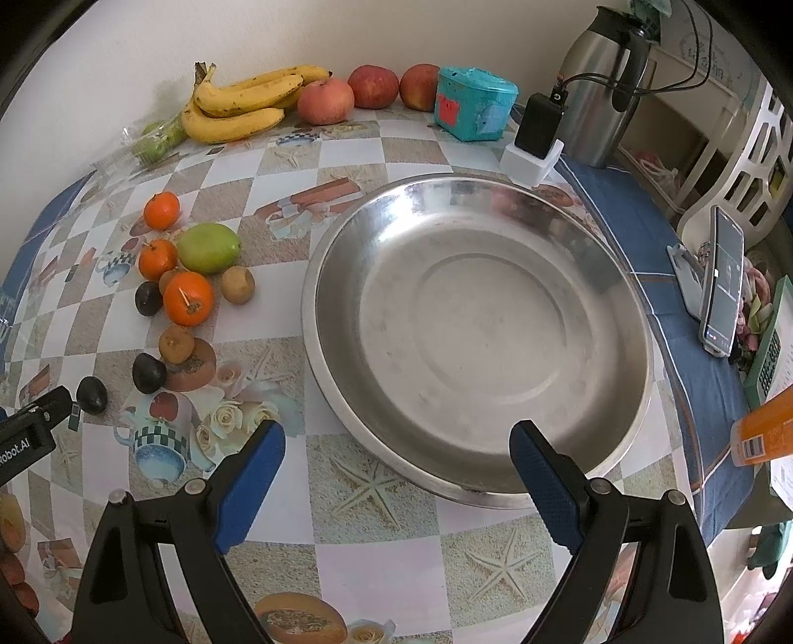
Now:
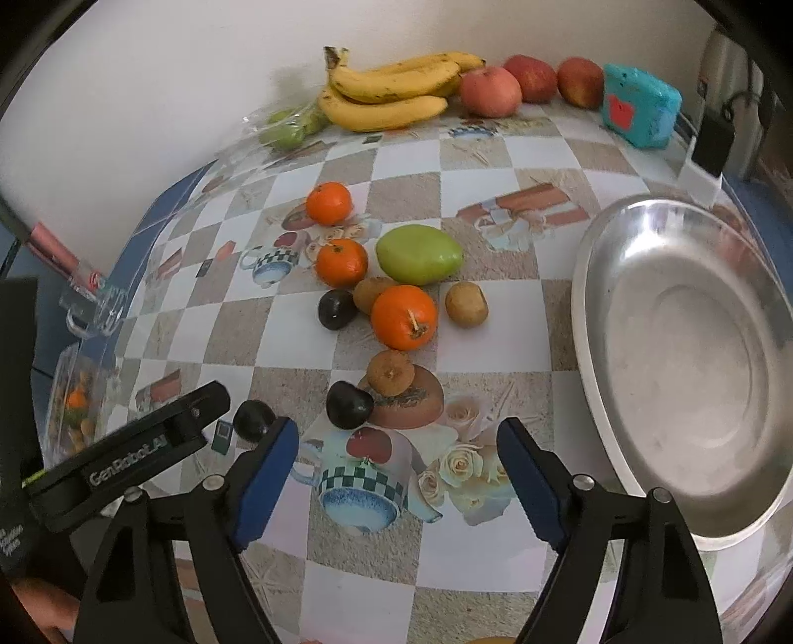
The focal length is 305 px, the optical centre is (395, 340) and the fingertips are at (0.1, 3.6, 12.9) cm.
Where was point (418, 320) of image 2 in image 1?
[189, 298]
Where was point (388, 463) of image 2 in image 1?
[176, 420]
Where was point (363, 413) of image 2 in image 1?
[158, 378]
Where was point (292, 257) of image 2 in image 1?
[131, 259]
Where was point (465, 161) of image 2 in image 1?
[279, 166]
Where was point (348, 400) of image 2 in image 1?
[148, 369]
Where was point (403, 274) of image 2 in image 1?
[191, 264]
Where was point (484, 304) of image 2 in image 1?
[249, 283]
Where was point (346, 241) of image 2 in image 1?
[161, 241]
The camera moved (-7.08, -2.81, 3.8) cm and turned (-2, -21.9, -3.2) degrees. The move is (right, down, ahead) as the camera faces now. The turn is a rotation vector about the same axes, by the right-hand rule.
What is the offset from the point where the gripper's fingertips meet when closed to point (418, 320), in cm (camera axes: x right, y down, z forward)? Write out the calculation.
Match in image 1: (189, 298)
Lens distortion: too large to triangulate
Depth by eye ~ 15.9 cm
Right of the camera = (x - centre x) * depth / focal length = (418 - 395) * 15.9 / 305 = 1.2 cm
Down from the camera = (y - centre y) * depth / focal length = (320 - 340) * 15.9 / 305 = -1.0 cm
Offset = (right, down, depth) - fingertips = (1.2, -1.0, 15.9) - (0.1, 3.6, 12.9) = (1.1, -4.6, 3.0) cm
Is that point where the fingertips would close? no
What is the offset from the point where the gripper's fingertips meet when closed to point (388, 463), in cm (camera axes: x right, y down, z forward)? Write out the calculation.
Match in image 1: (176, 420)
Lens distortion: too large to triangulate
Depth by eye ~ 15.6 cm
Right of the camera ~ -0.3 cm
Down from the camera ~ 6.7 cm
Offset = (right, down, depth) - fingertips = (-0.3, 6.7, 15.6) - (0.1, 3.6, 12.9) = (-0.4, 3.1, 2.7) cm
Is that point where the fingertips would close? no
